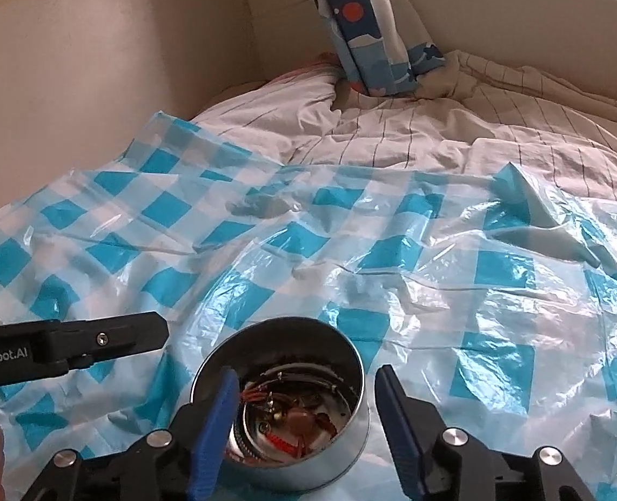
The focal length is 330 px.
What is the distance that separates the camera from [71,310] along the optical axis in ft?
0.943

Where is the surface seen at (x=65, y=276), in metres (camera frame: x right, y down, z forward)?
(-0.281, 0.020, 0.311)

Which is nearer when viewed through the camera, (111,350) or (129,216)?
(111,350)

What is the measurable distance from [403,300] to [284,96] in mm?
582

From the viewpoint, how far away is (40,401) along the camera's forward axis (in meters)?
0.219

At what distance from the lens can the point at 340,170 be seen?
0.500 metres

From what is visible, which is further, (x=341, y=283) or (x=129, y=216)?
(x=129, y=216)

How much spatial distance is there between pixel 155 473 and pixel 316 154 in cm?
57.0

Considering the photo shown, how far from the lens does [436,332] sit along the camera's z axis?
0.731ft

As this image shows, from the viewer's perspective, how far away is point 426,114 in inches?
27.10

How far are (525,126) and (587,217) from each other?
375 millimetres

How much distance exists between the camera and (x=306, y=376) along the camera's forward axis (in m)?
0.196

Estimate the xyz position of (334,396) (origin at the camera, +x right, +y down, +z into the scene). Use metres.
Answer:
(0.015, 0.086, 0.183)

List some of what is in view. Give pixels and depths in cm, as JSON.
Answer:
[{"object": "blue patterned curtain", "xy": [359, 12], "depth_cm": 67.3}, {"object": "jewelry", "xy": [289, 417], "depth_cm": 17.6}, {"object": "tin", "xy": [289, 466], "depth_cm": 12.5}]

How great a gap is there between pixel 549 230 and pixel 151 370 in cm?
40.3

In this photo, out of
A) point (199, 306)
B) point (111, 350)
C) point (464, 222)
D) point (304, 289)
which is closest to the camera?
point (111, 350)

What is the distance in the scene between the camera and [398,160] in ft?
1.657

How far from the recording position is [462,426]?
158 millimetres
